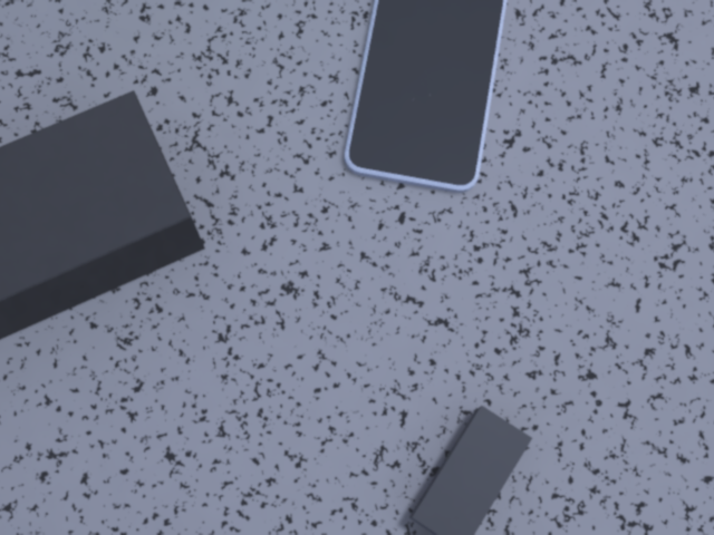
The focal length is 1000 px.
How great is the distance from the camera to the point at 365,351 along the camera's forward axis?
0.545m

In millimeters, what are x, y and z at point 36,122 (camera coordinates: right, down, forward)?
(-185, -84, 572)

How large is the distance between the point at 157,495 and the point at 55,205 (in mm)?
160

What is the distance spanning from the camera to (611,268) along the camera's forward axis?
562 millimetres

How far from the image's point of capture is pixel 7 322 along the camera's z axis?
51.9cm

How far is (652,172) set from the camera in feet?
1.892

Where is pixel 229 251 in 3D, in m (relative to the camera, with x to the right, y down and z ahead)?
(-0.071, -0.009, 0.557)

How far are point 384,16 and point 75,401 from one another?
280 mm

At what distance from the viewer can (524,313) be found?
1.816 feet

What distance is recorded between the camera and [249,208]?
563 mm

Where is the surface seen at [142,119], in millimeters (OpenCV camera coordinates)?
(-110, -76, 510)

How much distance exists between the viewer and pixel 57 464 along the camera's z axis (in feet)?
1.722

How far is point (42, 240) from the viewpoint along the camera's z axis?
49.2 centimetres

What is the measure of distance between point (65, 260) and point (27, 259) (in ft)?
0.061

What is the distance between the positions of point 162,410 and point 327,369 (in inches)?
3.59

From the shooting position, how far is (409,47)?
58.2 centimetres
